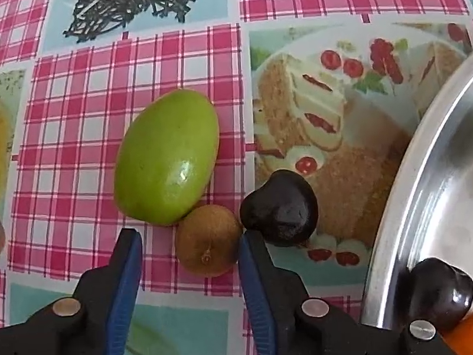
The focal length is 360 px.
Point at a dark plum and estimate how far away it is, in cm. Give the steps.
Pixel: (279, 205)
Endpoints: (259, 187), (308, 240)
Size in the image = √((308 − 259)² + (240 − 187)²) = 72 px
True size ≈ 2.6 cm
Distance = focal length × true size / size in the image = 360 × 2.6 / 72 = 13.0 cm
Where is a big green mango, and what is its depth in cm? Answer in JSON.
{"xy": [167, 156], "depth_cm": 12.9}
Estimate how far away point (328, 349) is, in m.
0.063
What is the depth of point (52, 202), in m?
0.173
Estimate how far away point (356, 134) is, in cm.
14.1
